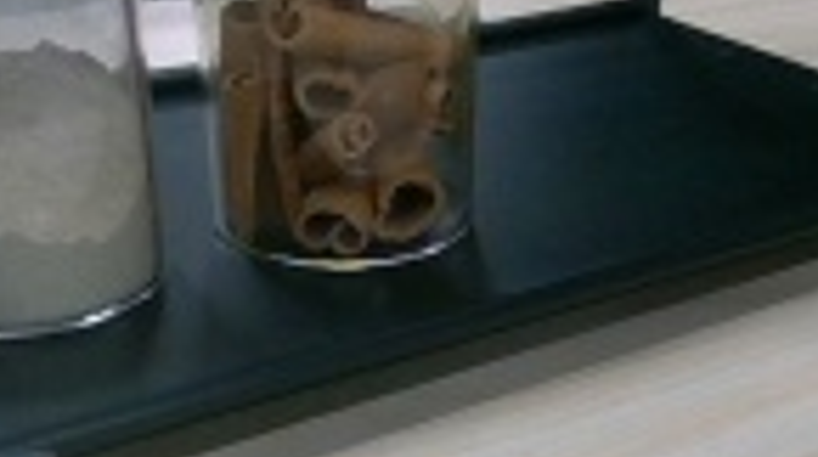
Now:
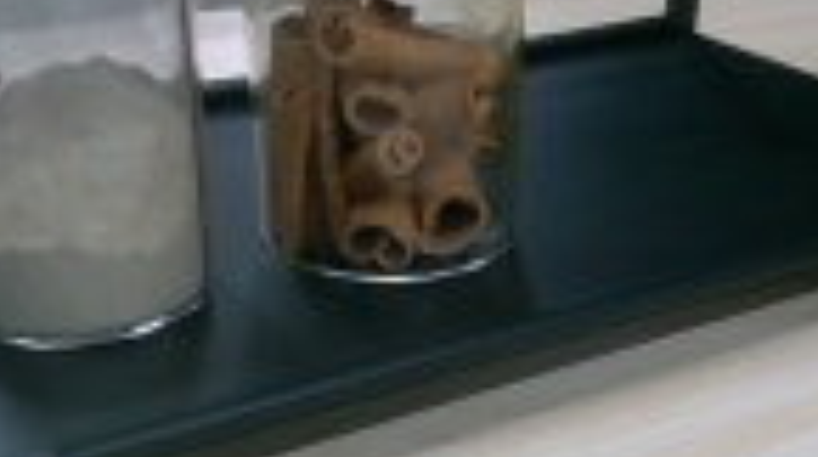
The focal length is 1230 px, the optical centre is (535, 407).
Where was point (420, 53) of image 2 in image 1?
[371, 36]
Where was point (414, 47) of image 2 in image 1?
[365, 31]
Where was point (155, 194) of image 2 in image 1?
[101, 182]
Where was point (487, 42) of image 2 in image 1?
[442, 25]
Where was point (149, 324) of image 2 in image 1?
[100, 313]
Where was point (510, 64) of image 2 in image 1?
[464, 47]
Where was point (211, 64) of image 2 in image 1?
[160, 52]
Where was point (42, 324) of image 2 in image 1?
out of view
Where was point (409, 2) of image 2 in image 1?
out of view
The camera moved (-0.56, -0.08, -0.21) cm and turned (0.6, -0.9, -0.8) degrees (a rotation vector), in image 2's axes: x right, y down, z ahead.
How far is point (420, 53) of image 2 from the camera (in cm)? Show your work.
In image 1: (371, 36)
Lens distortion: small
Without the rotation = (371, 36) rotated by (-0.6, 0.9, 0.8) degrees = (396, 49)
Parallax in x = 396 - 420 = -24 px
Pixels from centre = 396 - 535 = -139 px
Depth = (focal length * move right - pixels from centre * move ahead) / parallax = (1230 * (-0.56) - (-139) * (-0.21)) / (-24) = (-688.8 - 29.19) / (-24) = -717.99 / (-24) = 29.9 cm
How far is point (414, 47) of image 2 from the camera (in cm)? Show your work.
In image 1: (365, 31)
Lens distortion: small
Without the rotation = (365, 31) rotated by (-0.6, 0.9, 0.8) degrees = (390, 44)
Parallax in x = 390 - 414 = -24 px
Pixels from centre = 390 - 535 = -145 px
Depth = (focal length * move right - pixels from centre * move ahead) / parallax = (1230 * (-0.56) - (-145) * (-0.21)) / (-24) = (-688.8 - 30.45) / (-24) = -719.25 / (-24) = 30.0 cm
